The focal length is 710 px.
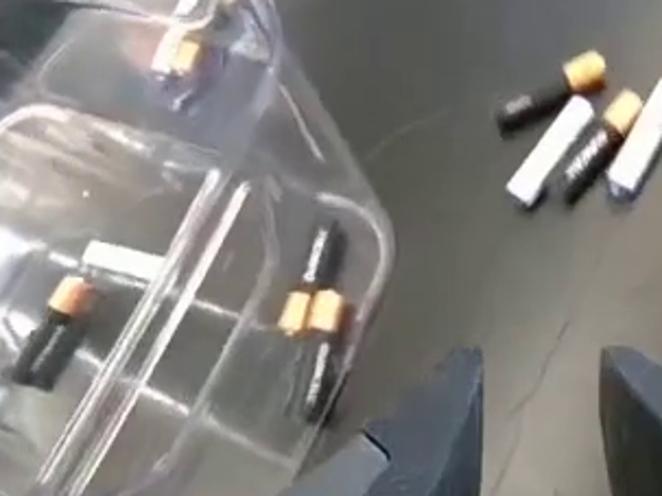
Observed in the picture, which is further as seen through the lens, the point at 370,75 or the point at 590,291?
the point at 370,75

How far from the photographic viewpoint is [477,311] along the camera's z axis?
23.7cm

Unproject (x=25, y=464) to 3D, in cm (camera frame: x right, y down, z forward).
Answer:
(-11.3, 8.2, 29.3)

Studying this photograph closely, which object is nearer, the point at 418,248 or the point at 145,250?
the point at 418,248

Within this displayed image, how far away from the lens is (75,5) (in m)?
0.405

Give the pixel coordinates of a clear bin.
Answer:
[97, 315]

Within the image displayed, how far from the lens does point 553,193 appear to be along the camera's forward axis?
24.1cm

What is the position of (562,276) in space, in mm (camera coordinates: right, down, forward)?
(78, 10, 229)

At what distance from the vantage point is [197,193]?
31.3cm

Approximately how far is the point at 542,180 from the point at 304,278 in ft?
0.308

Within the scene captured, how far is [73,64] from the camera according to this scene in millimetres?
385

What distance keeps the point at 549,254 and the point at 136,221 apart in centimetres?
17.8

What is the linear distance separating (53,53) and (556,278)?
0.291 metres

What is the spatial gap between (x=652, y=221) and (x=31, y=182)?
0.913 ft

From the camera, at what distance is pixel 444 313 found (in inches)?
9.53

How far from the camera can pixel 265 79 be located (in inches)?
12.85

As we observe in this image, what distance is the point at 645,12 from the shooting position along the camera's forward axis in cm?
25.6

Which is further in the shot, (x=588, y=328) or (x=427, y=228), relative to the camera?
(x=427, y=228)
